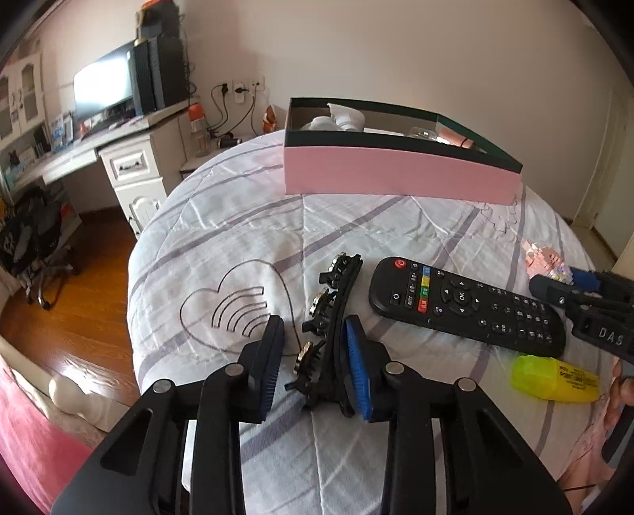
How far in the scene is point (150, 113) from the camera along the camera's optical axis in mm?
722

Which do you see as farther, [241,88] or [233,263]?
[241,88]

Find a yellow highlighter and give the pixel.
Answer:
(554, 378)

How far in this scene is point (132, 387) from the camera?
649mm

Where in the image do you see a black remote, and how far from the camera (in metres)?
(463,305), 0.113 metres

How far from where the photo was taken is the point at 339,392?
0.293 feet

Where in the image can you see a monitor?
[103, 91]

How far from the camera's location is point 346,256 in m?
0.14

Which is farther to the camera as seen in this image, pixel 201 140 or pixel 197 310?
pixel 201 140

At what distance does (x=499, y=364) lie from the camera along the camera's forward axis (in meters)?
0.10

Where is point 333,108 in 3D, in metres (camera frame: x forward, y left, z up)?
(0.280, -0.031, 0.204)

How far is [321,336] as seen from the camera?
0.370 ft

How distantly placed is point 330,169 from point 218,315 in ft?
0.48

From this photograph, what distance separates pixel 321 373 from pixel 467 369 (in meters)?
0.07

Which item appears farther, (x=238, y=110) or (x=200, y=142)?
(x=238, y=110)

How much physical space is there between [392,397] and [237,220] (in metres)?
0.16

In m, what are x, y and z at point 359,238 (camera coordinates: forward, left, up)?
(0.166, -0.033, 0.015)

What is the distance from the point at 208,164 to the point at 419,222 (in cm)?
24.5

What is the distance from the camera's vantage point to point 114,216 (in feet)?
4.66

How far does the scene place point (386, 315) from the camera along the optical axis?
11.8 centimetres
